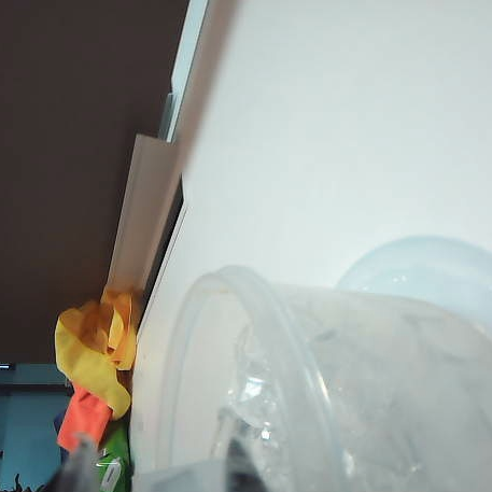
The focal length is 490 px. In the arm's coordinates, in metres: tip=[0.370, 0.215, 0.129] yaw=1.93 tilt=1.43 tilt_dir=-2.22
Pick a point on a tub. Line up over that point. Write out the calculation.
Tub: at (310, 377)
Where the gripper would land: (400, 457)
Error right in the image ≈ 0.010 m, after correcting for the viewing angle (in raw pixels, the point is left of the landing spot)
Error up in the image ≈ 0.013 m
Image right, in the arm's axes = (cos(yaw), sin(yaw)) = (cos(1.93), sin(1.93)) = (-0.352, 0.936)
Image up, in the arm's axes = (-sin(yaw), cos(yaw)) = (-0.936, -0.352)
Move = error right × image right + error up × image up = 0.010 × (-0.352, 0.936) + 0.013 × (-0.936, -0.352) = (-0.016, 0.005) m
Goal = tip + move = (0.370, 0.215) + (-0.016, 0.005) = (0.354, 0.220) m
Distance to move = √((-0.016)² + 0.005²) = 0.017 m
Lined up before moving (within 0.02 m)? 0.017 < 0.02, so yes
